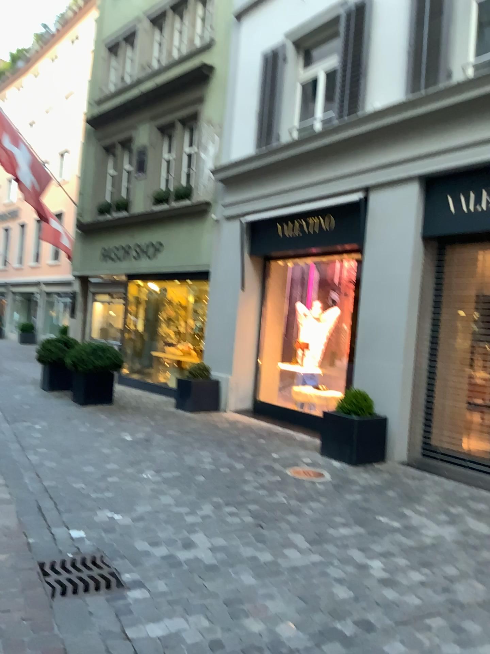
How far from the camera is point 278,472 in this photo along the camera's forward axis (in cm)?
492

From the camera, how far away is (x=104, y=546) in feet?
10.5

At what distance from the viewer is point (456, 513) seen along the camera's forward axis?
4105 millimetres

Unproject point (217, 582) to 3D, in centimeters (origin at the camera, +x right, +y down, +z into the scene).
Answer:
(-14, 137, 283)

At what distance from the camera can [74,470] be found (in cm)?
468

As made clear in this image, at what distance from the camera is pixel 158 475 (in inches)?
183

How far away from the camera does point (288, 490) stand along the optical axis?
14.6ft

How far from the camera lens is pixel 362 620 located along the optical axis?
2.54m

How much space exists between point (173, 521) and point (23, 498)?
117 centimetres

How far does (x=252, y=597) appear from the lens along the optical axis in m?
2.69

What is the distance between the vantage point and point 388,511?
411 cm

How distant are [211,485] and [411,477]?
1856mm

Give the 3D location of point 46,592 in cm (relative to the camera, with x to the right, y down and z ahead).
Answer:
(-96, 132, 262)

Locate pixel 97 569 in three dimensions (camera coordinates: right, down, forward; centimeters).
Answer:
(-78, 133, 290)
